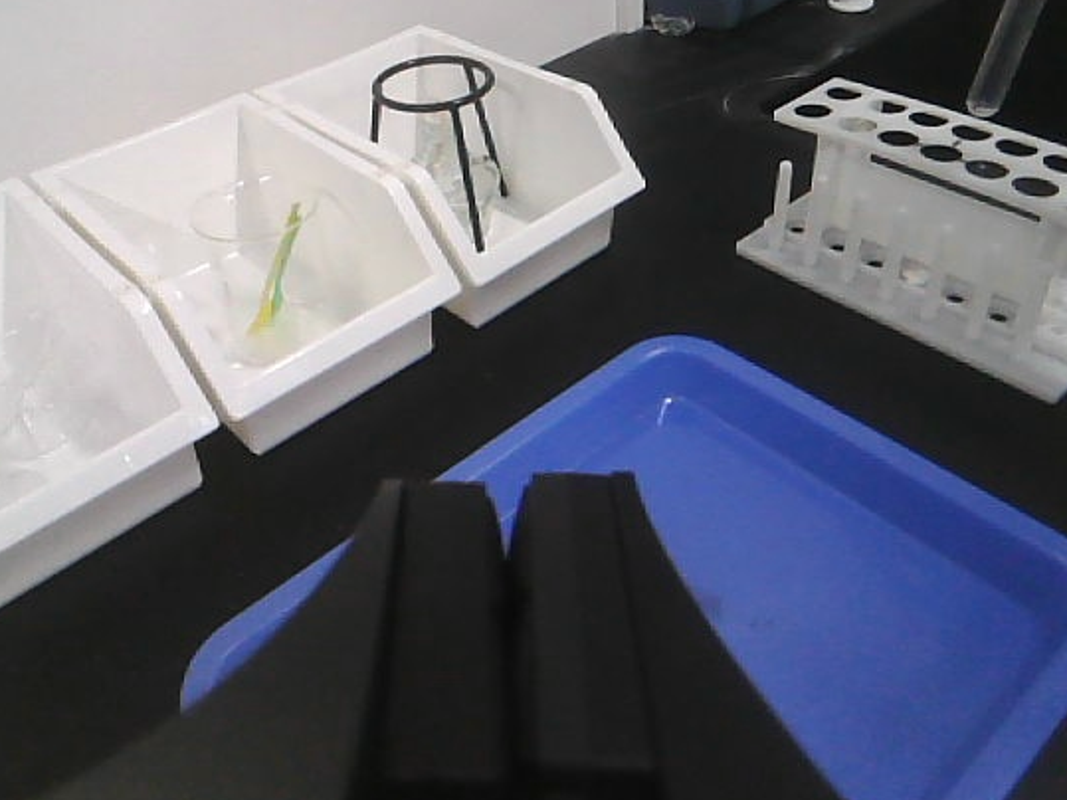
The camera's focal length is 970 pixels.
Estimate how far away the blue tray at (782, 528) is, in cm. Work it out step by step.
True span ~ 26.3 cm
Endpoints: (591, 375), (1045, 739)
Span in the image = sqrt((1045 - 591)**2 + (739 - 375)**2) = 582 px
Distance = focal length * true span / span in the image = 970 * 26.3 / 582 = 43.8 cm
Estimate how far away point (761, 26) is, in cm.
98.1
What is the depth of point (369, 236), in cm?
59.5
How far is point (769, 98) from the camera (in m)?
0.866
